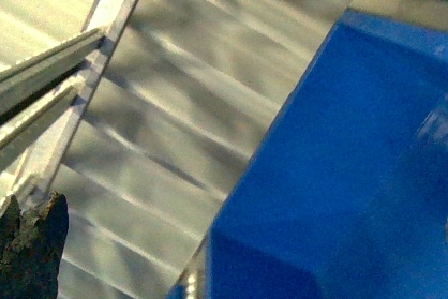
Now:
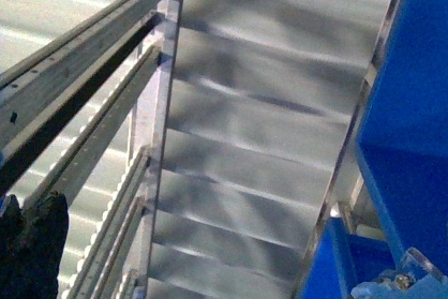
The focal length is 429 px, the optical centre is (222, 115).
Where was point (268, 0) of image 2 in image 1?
[186, 78]
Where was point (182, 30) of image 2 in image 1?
[103, 80]
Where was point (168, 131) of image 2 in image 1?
[62, 166]
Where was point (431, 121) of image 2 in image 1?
[268, 226]
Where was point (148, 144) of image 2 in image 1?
[38, 173]
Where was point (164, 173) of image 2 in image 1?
hidden
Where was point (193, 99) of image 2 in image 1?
[94, 143]
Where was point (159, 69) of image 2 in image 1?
[71, 109]
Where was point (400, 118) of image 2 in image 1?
[246, 218]
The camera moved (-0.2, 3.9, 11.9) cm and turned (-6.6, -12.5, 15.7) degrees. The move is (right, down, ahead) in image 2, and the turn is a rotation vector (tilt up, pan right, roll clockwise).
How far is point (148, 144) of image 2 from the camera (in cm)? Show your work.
Match in image 1: (38, 173)
Lens distortion: small
With the camera's turn undone = (38, 173) rotated by (6.6, 12.5, -15.7) degrees = (155, 153)
Disparity in y = 153 - 144 = 9 px, too small to triangulate
Estimated depth: about 118.9 cm
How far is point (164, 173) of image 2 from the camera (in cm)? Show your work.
Match in image 1: hidden, so can't triangulate
Estimated depth: about 124.7 cm
